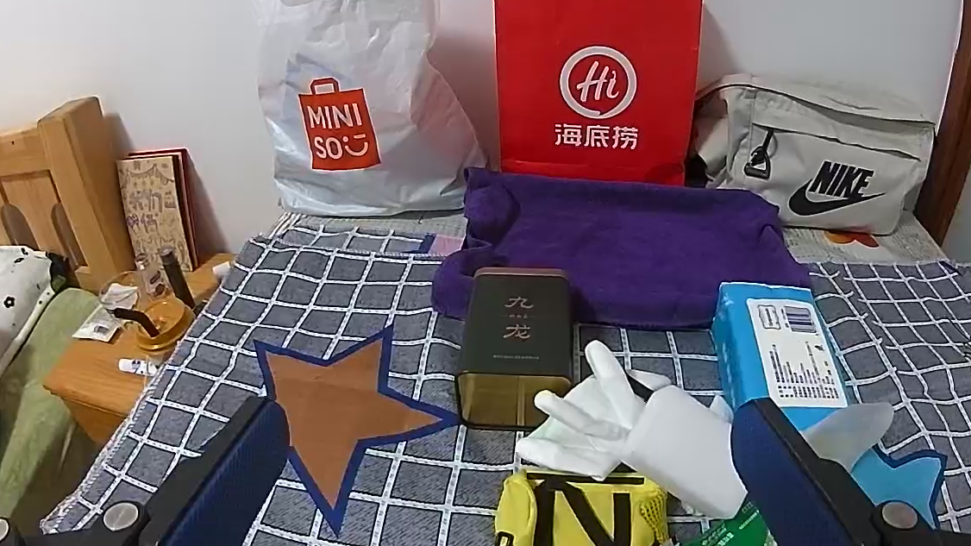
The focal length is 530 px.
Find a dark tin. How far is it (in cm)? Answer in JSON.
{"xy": [516, 342], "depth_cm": 36.4}
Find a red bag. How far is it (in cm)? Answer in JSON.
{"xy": [598, 75], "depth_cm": 55.4}
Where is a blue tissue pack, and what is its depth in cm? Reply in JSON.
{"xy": [779, 351], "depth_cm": 35.4}
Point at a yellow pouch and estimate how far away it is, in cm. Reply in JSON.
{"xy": [581, 524], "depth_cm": 29.3}
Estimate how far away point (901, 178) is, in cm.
55.1
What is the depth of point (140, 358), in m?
0.623
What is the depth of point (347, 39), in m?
0.472
